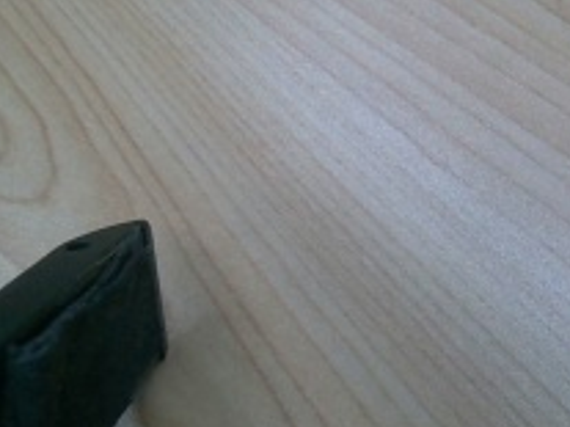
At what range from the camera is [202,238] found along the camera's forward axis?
108 millimetres

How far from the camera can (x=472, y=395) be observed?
0.292 feet

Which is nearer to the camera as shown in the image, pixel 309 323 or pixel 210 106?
pixel 309 323

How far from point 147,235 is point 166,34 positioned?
2.44 inches

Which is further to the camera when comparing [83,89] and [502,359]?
[83,89]

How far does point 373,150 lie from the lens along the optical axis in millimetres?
110

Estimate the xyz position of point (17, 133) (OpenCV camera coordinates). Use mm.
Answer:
(-50, -15, 125)

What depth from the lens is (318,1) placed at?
12.9 centimetres

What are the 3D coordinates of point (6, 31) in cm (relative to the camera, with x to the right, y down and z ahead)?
(-5.7, -3.9, 13.8)

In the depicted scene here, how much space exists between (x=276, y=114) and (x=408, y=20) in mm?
35

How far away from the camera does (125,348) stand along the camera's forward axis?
0.254 feet

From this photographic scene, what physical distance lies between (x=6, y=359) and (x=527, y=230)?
0.078 meters

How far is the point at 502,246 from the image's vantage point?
0.098 metres

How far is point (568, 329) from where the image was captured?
3.55 inches

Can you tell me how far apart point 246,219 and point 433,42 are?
0.172ft

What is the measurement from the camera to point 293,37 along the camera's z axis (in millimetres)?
125

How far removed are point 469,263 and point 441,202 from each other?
1.2cm

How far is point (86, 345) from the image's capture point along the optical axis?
0.069 m

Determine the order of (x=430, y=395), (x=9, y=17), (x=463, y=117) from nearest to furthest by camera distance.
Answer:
(x=430, y=395) < (x=463, y=117) < (x=9, y=17)

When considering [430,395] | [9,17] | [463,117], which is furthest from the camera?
[9,17]

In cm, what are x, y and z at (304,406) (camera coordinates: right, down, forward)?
(0.3, 2.9, 9.3)

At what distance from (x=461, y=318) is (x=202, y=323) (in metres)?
0.042

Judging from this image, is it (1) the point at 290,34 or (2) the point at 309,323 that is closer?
(2) the point at 309,323
